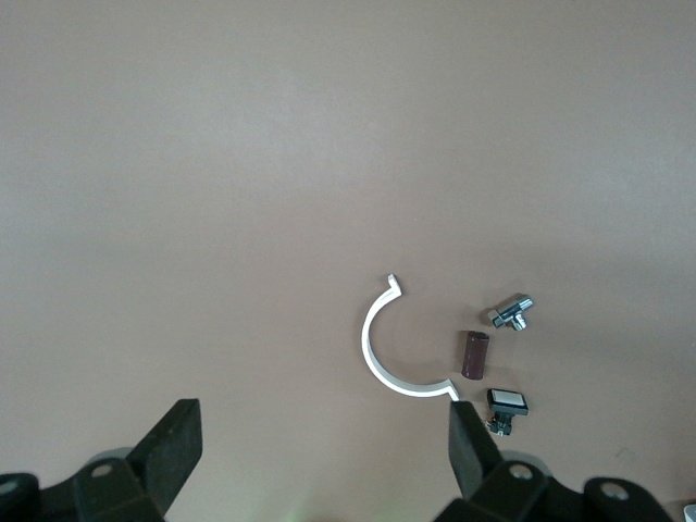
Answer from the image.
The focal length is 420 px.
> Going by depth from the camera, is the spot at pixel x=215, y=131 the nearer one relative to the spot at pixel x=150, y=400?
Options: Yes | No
Yes
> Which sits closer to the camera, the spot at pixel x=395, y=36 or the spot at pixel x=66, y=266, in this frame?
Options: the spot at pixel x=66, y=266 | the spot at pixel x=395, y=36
the spot at pixel x=395, y=36
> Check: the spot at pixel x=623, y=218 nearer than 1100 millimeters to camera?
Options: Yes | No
Yes
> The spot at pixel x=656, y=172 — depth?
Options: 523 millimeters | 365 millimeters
523 millimeters
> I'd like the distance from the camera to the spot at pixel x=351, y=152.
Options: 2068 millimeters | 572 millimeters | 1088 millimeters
572 millimeters
